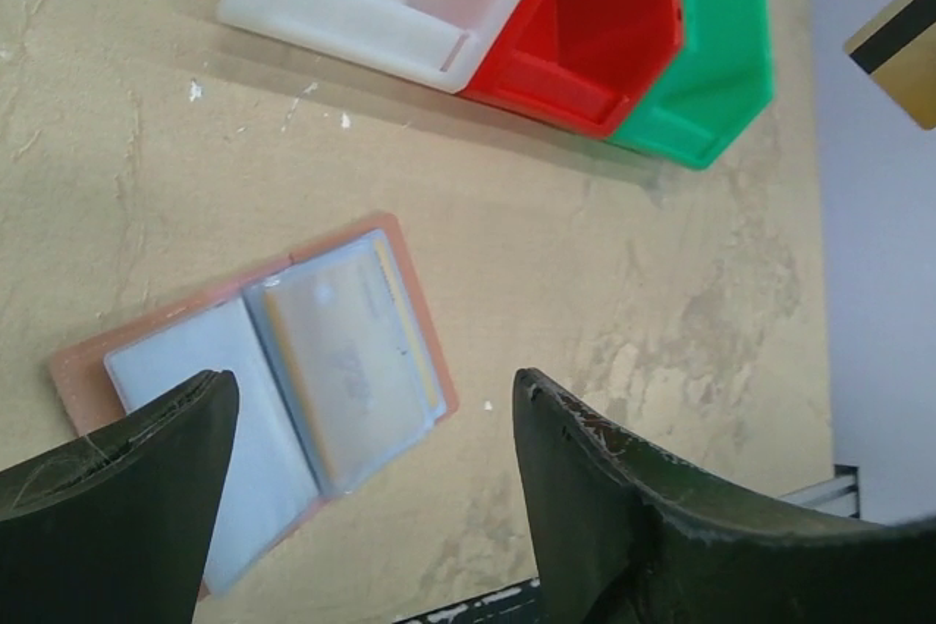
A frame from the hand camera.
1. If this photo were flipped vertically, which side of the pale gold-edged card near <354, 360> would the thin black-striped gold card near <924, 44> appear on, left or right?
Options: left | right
right
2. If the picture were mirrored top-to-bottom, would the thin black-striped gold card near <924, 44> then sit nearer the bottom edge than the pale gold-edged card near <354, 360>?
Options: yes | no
yes
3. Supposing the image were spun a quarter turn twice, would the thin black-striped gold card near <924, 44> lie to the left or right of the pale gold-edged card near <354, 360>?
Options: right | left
left
